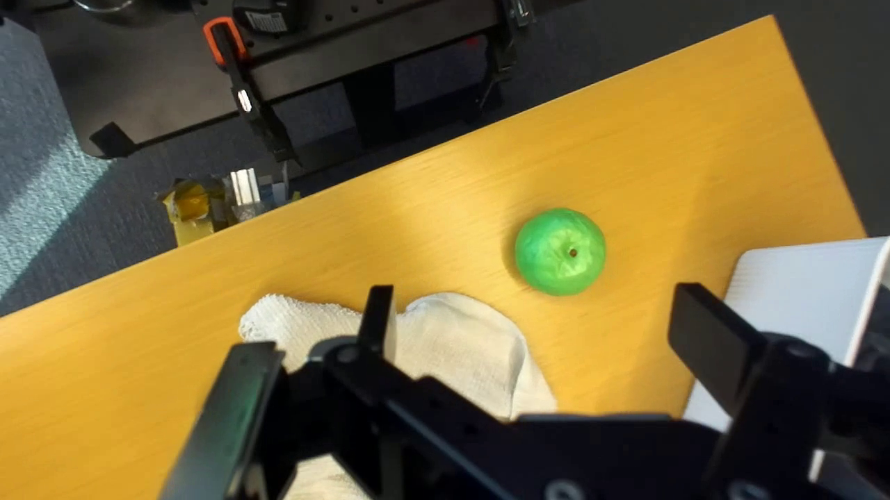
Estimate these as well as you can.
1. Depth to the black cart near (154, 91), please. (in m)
Approx. 0.471 m
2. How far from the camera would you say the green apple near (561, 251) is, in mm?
Approx. 431 mm
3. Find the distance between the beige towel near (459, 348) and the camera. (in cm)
Approx. 47.0 cm
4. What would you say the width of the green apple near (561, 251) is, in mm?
Approx. 78 mm
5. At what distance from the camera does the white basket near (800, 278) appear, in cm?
Approx. 42.5 cm
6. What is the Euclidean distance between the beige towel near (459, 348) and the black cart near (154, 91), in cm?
Approx. 36.8 cm
